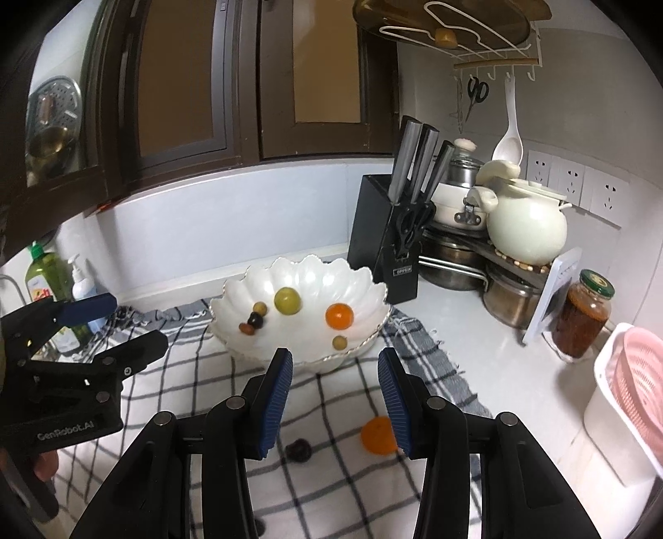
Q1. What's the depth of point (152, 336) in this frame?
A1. about 0.123 metres

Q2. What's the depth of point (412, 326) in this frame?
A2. about 0.420 metres

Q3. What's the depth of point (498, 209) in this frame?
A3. about 0.339 metres

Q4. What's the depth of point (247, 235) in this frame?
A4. about 0.499 metres

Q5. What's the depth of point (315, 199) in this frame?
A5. about 0.519 metres

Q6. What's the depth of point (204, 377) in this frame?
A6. about 0.327 metres

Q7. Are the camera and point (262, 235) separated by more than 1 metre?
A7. no

